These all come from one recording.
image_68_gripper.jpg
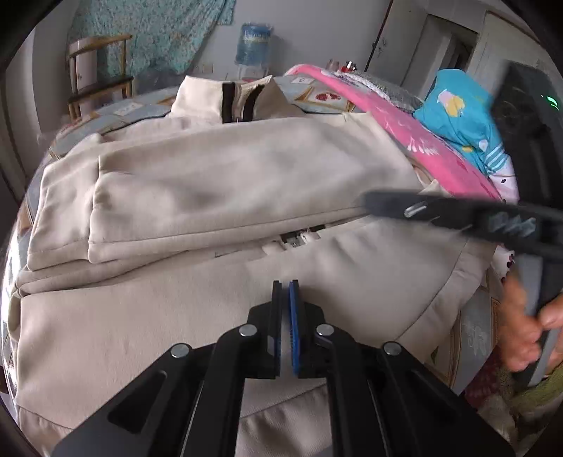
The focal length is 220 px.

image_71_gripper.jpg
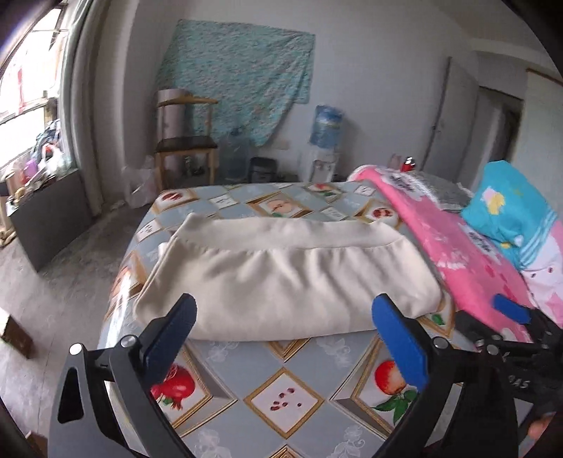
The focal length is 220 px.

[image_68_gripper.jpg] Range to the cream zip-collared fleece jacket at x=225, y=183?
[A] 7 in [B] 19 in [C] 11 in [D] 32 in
A
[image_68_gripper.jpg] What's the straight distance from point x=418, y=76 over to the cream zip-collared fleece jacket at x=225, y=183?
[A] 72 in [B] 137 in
B
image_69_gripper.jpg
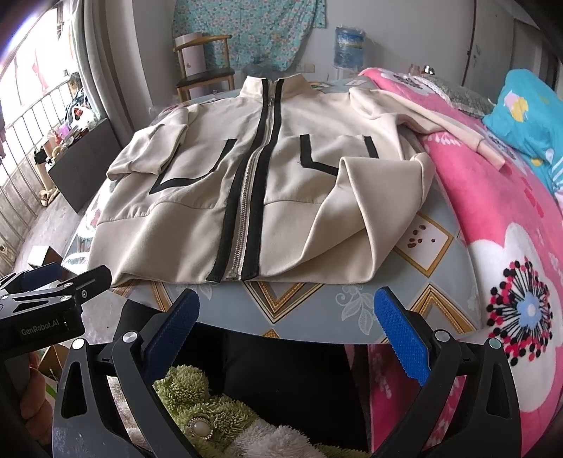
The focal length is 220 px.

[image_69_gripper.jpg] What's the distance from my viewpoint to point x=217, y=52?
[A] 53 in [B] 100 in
A
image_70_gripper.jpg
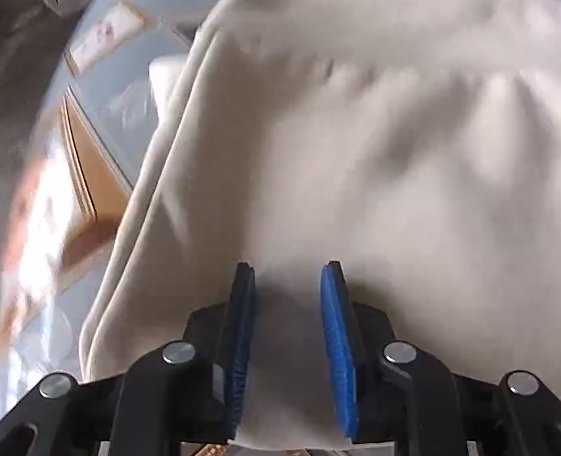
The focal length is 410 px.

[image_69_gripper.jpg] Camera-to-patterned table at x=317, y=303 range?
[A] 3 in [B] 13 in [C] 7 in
C
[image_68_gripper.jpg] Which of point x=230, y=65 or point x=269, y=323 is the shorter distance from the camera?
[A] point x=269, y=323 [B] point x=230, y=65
A
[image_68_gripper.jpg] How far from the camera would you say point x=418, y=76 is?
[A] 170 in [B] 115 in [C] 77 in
C
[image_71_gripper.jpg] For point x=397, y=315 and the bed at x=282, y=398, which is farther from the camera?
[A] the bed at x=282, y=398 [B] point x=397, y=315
A
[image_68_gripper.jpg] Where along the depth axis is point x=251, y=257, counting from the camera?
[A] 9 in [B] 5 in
B
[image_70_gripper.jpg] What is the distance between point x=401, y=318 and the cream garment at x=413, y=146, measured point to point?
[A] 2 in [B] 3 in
B
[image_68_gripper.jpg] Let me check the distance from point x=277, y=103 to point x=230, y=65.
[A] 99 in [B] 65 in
B
